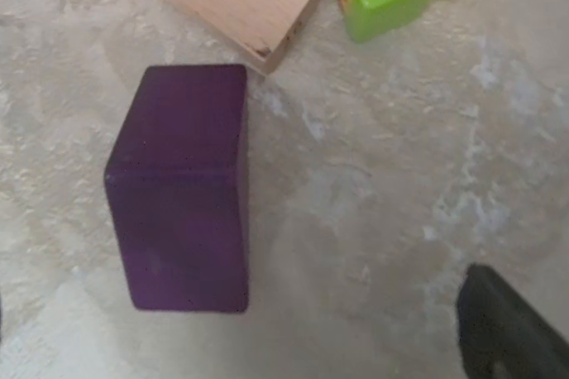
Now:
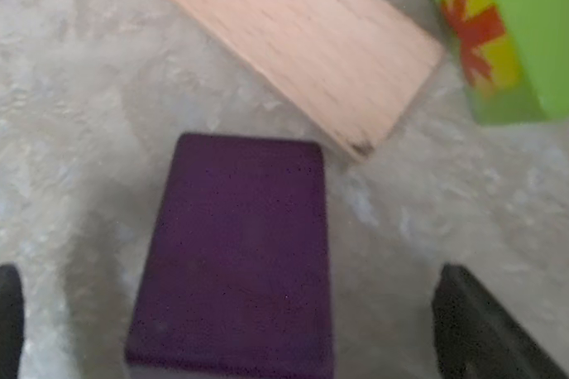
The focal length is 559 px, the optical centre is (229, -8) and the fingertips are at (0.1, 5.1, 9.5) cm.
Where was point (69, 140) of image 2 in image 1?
[68, 79]
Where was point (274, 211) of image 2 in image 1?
[206, 99]
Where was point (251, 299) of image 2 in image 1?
[186, 142]
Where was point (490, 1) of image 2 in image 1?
out of view
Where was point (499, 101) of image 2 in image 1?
[352, 14]
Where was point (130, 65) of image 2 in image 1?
[110, 25]
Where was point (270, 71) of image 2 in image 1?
[201, 9]
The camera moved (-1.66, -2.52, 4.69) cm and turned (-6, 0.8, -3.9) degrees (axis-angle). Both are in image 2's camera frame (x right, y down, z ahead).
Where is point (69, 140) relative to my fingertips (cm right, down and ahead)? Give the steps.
Match in image 1: (68, 79)
Lens distortion: small
With the camera's turn undone = (68, 79) rotated by (6, -0.8, 3.9) degrees = (58, 9)
Parallax in y = 9 − 140 = -131 px
Pixels from centre = 9 − (-8) = 17 px
Depth = (focal length × move down − pixels from centre × move ahead) / parallax = (559 × (-2.52) − 17 × 4.69) / (-131) = (-1408.68 − 79.73) / (-131) = -1488.41 / (-131) = 11.4 cm
Right of the camera ≈ -3.3 cm
Down from the camera ≈ 2.8 cm
From the fingertips = (right, down, depth) − fingertips = (-3.3, 2.8, 11.4) − (0.1, 5.1, 9.5) = (-3.4, -2.3, 1.9) cm
Would closing now pinch that exact spot? no
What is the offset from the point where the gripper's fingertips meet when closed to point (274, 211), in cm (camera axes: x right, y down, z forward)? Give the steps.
Match in image 1: (206, 99)
Lens distortion: small
With the camera's turn undone = (206, 99) rotated by (6, -0.8, 3.9) degrees = (193, 37)
Parallax in y = 37 − 211 = -174 px
Pixels from centre = 37 − (-8) = 45 px
Depth = (focal length × move down − pixels from centre × move ahead) / parallax = (559 × (-2.52) − 45 × 4.69) / (-174) = (-1408.68 − 211.05) / (-174) = -1619.73 / (-174) = 9.3 cm
Right of the camera ≈ 0.8 cm
Down from the camera ≈ 3.4 cm
From the fingertips = (right, down, depth) − fingertips = (0.8, 3.4, 9.3) − (0.1, 5.1, 9.5) = (0.7, -1.7, -0.2) cm
Would closing now pinch that exact spot? maybe
